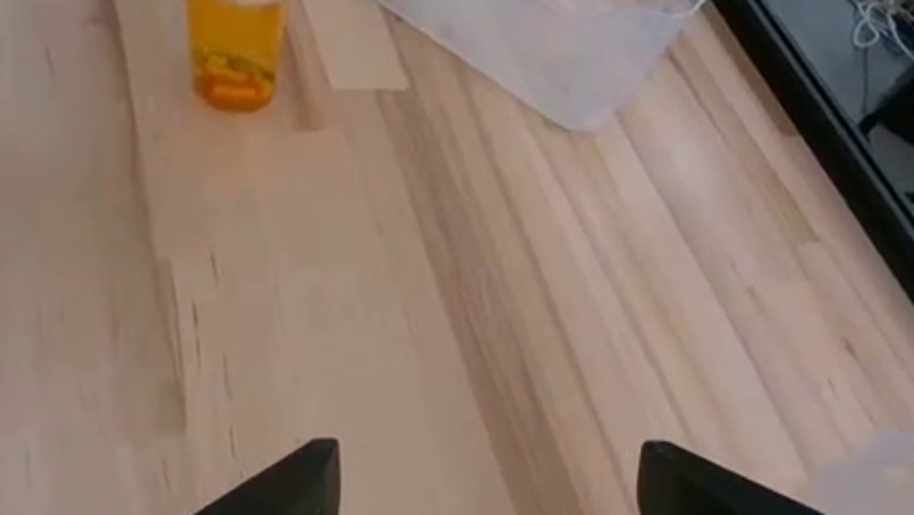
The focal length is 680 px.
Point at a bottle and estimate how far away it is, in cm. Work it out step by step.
Location: (240, 15)
Opposite edges: (190, 38), (282, 38)
Apparent size = 282 − 190 = 92 px
Physical size ≈ 3.9 cm
Depth = focal length × physical size / apparent size = 680 × 3.9 / 92 = 28.8 cm
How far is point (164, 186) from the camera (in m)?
0.286
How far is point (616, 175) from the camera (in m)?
0.363
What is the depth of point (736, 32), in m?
0.461
